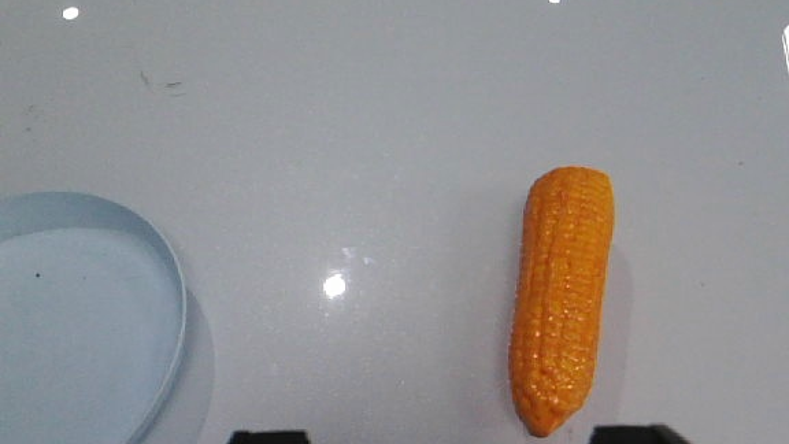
[INFO] the corn at [560, 298] distance from lens: 29.9 centimetres
[INFO] width of the corn at [560, 298] in scene: 3.9 centimetres
